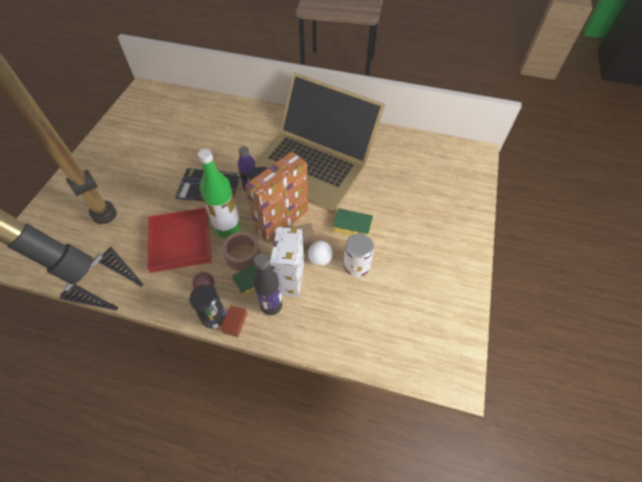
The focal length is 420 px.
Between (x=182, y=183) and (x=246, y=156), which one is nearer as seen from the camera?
(x=246, y=156)

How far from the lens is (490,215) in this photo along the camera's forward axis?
1267mm

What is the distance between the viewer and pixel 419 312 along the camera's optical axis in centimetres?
109.0

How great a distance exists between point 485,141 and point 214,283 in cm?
101.9

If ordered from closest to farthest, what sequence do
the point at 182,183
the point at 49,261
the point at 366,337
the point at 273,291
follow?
the point at 49,261
the point at 273,291
the point at 366,337
the point at 182,183

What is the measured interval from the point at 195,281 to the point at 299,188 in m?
0.37

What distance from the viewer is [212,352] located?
1.65 m

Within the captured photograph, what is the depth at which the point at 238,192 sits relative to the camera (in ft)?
4.31

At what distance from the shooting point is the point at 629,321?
173.1 cm

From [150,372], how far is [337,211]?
99.3 centimetres

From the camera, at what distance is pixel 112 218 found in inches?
48.96

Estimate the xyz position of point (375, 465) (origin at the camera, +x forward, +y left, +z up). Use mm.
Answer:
(1437, -188, -770)

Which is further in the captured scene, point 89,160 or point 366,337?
point 89,160

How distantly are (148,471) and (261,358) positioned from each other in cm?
52.3

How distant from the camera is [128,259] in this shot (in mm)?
1177

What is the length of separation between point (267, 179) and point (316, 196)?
25.6 centimetres

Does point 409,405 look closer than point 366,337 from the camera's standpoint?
No

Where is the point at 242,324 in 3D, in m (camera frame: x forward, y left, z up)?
(1.061, 0.200, -0.212)

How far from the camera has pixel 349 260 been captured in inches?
42.92

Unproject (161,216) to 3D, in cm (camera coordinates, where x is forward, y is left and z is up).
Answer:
(123.4, 47.2, 7.2)

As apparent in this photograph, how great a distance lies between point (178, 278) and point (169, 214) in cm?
21.1

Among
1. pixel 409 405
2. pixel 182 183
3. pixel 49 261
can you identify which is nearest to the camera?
pixel 49 261

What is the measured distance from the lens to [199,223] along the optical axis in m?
1.24
